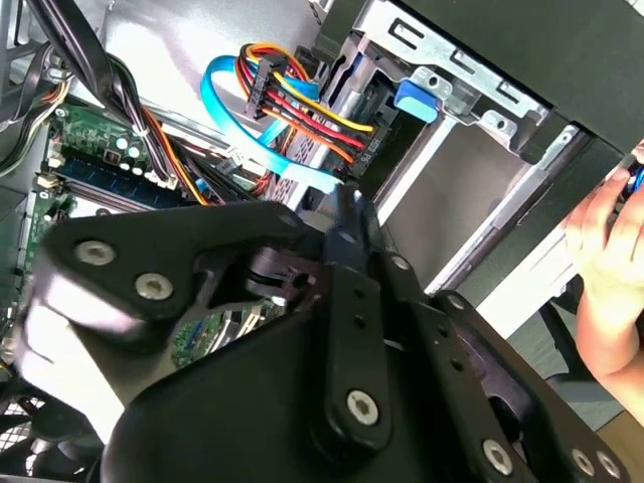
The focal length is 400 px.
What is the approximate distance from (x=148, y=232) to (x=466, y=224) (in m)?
0.179

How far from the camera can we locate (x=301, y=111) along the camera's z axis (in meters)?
0.156

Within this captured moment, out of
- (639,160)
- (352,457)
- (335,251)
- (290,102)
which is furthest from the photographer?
(639,160)

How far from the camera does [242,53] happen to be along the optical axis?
6.38 inches

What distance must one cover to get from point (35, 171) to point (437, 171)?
30.5 cm

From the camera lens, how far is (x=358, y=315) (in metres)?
0.085

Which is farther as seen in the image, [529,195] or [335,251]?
[529,195]

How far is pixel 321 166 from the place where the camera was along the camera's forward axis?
17.8 cm

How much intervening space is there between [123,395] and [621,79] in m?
0.179

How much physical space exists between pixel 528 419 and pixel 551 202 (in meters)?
0.109

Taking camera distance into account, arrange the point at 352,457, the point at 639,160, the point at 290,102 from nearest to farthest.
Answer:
the point at 352,457
the point at 290,102
the point at 639,160

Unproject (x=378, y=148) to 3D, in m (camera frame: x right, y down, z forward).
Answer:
(0.024, -0.037, 0.163)

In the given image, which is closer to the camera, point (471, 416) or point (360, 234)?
point (471, 416)

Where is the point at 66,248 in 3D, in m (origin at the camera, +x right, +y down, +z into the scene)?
(-0.045, 0.002, 0.069)

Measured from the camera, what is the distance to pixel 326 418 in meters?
0.061

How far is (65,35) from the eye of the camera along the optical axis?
0.159 meters

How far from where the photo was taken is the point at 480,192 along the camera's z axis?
8.50 inches

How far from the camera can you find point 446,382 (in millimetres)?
75

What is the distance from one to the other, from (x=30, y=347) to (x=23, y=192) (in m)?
0.311

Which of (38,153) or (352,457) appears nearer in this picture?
(352,457)

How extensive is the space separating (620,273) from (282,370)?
0.403 meters

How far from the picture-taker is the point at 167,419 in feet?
0.186

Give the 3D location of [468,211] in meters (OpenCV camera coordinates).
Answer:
(0.082, -0.015, 0.222)
